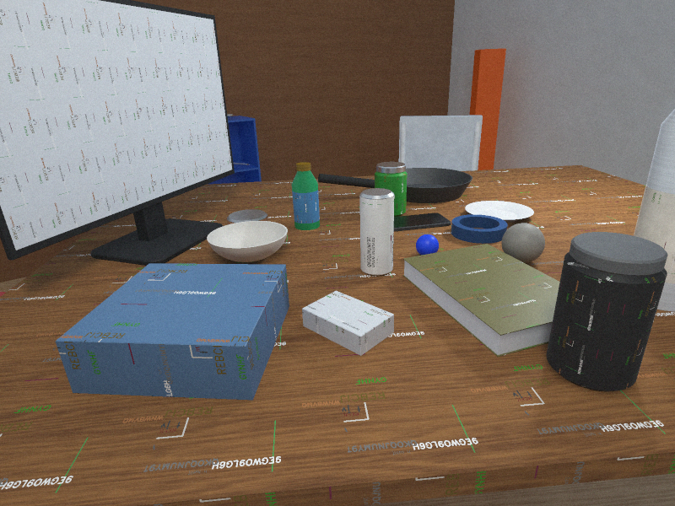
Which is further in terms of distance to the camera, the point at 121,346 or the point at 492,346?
the point at 492,346

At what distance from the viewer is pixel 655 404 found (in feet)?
1.356

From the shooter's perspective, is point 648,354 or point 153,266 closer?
point 648,354

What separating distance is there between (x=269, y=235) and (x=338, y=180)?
319 mm

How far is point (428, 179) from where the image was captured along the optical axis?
4.053 ft

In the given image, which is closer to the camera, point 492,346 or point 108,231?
point 492,346

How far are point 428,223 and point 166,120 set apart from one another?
56.7 centimetres

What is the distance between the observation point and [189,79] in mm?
898

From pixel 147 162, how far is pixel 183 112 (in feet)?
0.492

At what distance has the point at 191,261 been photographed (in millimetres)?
777

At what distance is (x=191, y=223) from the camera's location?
3.116 ft

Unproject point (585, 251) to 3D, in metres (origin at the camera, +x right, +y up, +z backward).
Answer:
(0.231, 0.001, -0.400)

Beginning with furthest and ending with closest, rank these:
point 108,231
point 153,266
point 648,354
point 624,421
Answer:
point 108,231, point 153,266, point 648,354, point 624,421

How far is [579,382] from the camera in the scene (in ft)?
1.420

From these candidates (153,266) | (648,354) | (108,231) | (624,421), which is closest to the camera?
(624,421)

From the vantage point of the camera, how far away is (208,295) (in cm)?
50.8

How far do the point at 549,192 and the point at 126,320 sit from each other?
41.21 inches

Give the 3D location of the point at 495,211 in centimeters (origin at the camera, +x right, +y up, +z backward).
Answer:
(36.0, 9.5, -97.6)

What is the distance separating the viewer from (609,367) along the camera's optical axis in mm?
414

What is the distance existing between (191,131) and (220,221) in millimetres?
205

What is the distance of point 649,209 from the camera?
1.820ft

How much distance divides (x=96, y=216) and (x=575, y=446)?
737 millimetres

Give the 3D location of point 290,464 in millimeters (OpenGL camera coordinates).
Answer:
(-40, -179, -363)
